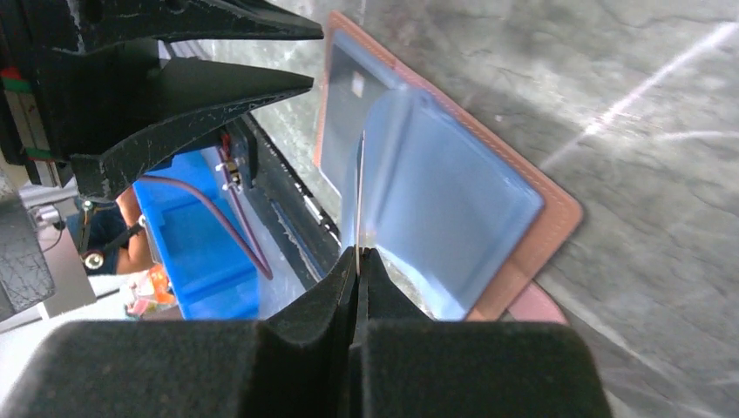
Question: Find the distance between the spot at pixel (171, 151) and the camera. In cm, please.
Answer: 16.1cm or so.

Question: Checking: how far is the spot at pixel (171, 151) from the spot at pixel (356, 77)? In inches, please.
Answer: Just about 3.8in.

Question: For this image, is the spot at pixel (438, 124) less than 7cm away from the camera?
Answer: no

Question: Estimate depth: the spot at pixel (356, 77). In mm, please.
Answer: The depth is 199mm.

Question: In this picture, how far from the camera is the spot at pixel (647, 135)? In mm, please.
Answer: 100mm from the camera.

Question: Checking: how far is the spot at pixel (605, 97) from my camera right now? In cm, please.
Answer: Roughly 10.6cm from the viewpoint.

